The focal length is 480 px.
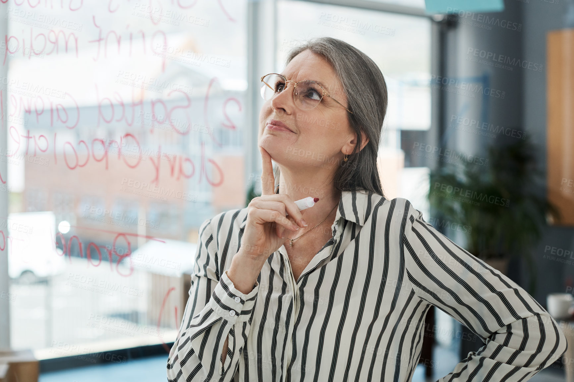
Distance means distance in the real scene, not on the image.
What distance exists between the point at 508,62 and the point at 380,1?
86cm

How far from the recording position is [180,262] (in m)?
2.16

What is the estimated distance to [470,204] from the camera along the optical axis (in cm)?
279

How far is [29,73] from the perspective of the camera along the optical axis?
5.03ft

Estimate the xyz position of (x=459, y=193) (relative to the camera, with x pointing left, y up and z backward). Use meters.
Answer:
(-1.03, -0.02, -2.85)

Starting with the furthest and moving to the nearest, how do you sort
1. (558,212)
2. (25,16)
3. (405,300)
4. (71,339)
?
(558,212) > (71,339) > (25,16) > (405,300)

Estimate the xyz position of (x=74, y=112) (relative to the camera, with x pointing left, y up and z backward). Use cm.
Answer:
(71, 26, -158)

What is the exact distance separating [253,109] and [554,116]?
163cm

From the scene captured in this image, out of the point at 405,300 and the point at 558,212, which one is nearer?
the point at 405,300

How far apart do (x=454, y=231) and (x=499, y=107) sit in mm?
870

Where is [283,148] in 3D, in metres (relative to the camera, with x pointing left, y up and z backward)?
(0.01, 0.09, -1.00)

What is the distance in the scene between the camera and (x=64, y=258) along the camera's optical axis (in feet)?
5.35

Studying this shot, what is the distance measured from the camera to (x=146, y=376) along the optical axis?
1.72 m

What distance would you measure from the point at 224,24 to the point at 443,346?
2340 mm

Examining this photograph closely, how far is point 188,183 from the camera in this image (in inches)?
89.8

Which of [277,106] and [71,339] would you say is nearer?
[277,106]

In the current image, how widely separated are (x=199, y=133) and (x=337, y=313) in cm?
153

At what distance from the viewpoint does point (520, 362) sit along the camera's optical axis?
91 cm

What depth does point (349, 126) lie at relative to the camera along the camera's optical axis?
1062 millimetres

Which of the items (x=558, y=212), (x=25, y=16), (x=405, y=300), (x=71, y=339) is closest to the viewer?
(x=405, y=300)

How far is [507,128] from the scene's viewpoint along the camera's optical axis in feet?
8.99

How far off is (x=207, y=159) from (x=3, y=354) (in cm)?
114

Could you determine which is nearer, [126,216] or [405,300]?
[405,300]
